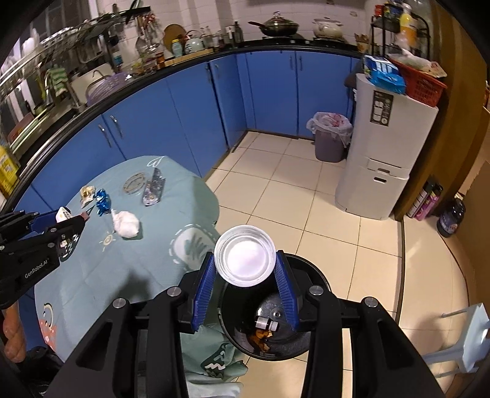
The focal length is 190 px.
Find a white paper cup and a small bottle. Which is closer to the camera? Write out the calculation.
White paper cup: pixel (244, 255), depth ≈ 12.2 cm
Small bottle: pixel (266, 323), depth ≈ 46.0 cm
Comparison: 12.2 < 46.0
Closer to the camera: white paper cup
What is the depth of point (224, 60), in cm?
98.0
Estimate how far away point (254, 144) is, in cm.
147.9
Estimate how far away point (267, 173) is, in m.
1.234
